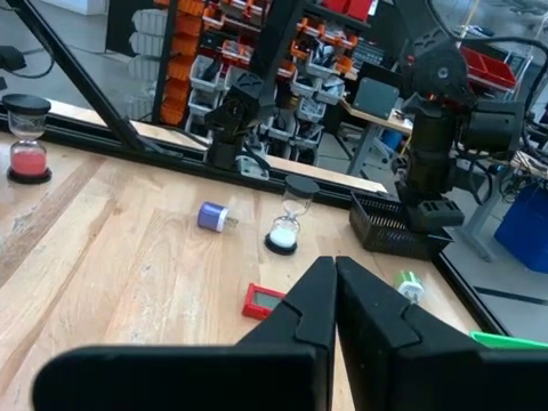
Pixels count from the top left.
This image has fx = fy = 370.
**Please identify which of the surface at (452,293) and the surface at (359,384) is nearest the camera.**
the surface at (359,384)

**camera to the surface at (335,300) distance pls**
7.6 centimeters

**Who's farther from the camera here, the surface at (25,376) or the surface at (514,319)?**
the surface at (514,319)

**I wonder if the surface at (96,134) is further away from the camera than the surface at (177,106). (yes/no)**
no

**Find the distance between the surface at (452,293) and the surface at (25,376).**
51.0 centimeters

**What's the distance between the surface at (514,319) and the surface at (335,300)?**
255.1 centimeters

